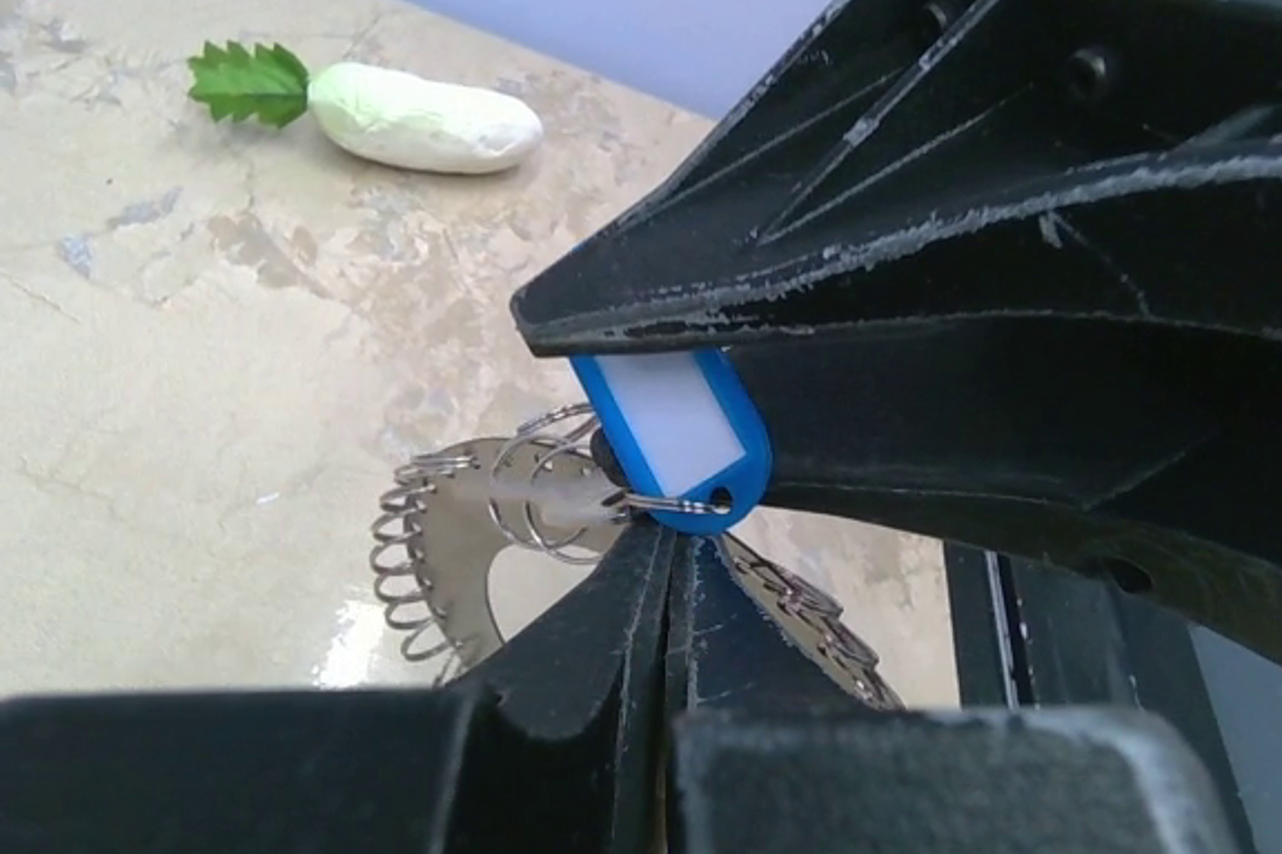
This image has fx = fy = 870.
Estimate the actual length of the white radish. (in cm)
12.5 cm
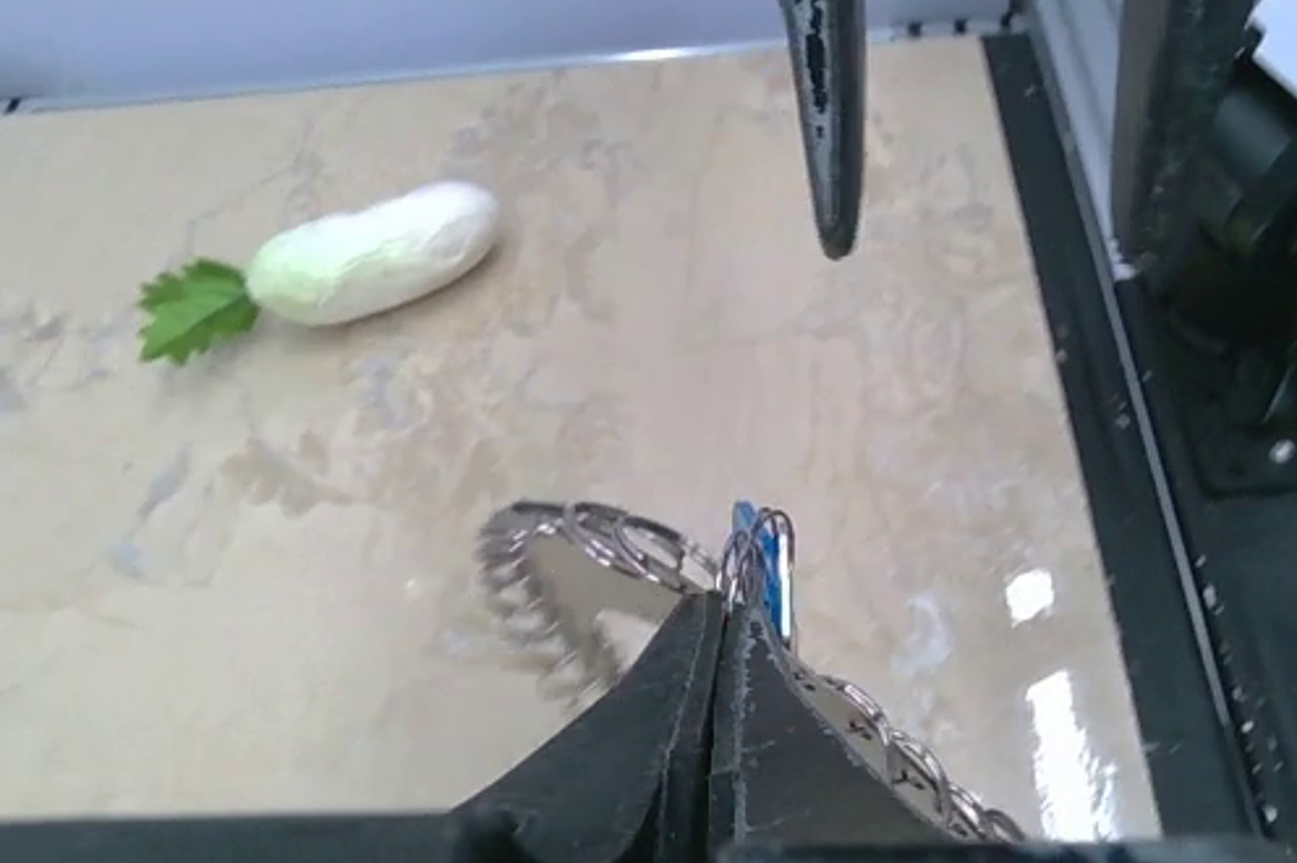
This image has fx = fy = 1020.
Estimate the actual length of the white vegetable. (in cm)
12.6 cm
